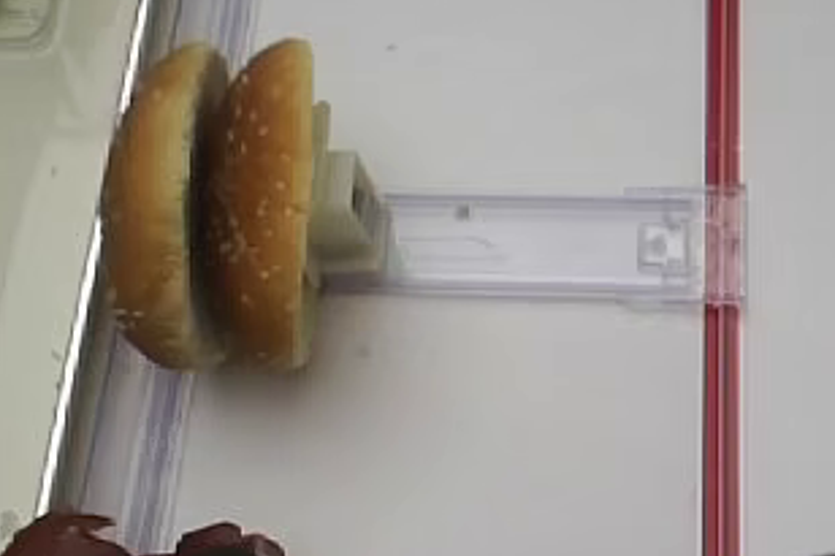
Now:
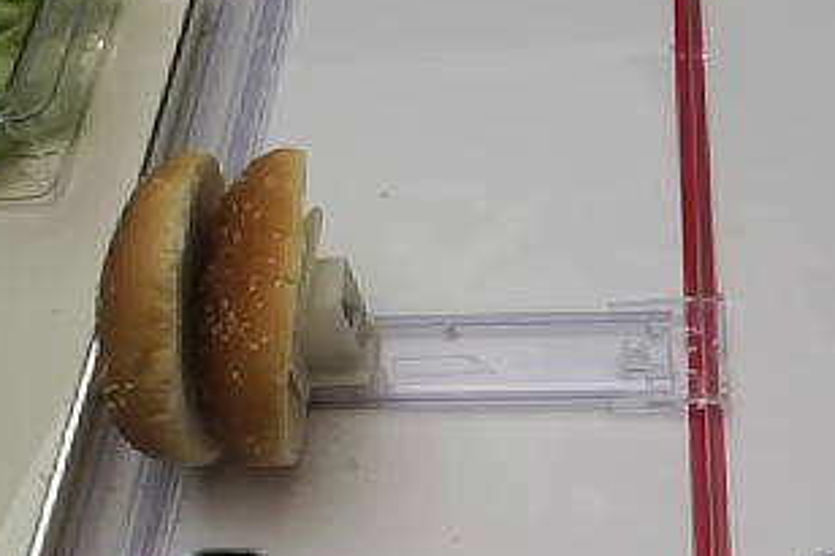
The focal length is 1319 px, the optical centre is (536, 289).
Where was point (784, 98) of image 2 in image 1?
out of view
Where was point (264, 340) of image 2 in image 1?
[275, 269]
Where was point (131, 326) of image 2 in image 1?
[138, 257]
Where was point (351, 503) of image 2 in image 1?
[364, 395]
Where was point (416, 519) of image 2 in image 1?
[428, 415]
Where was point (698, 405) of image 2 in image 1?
[713, 305]
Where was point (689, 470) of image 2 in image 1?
[702, 373]
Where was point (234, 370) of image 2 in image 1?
[244, 294]
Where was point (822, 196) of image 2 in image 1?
out of view
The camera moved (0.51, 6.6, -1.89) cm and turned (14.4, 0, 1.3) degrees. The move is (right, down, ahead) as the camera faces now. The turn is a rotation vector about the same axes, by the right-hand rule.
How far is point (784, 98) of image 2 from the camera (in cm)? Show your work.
Match in image 1: out of view, so can't triangulate
Estimated depth ≈ 47.5 cm
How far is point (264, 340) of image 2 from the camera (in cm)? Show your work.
Match in image 1: (275, 269)
Lens distortion: small
Without the rotation = (275, 269) rotated by (-14.4, 0, -1.3) degrees = (271, 613)
Shift in y = 613 - 340 = 273 px
Pixels from centre = 613 - 289 = 324 px
Depth = (focal length · move down - pixels from centre · move ahead) / shift = (1319 · 6.6 - 324 · (-1.89)) / 273 = (8705.4 - (-612.36)) / 273 = 9317.76 / 273 = 34.1 cm
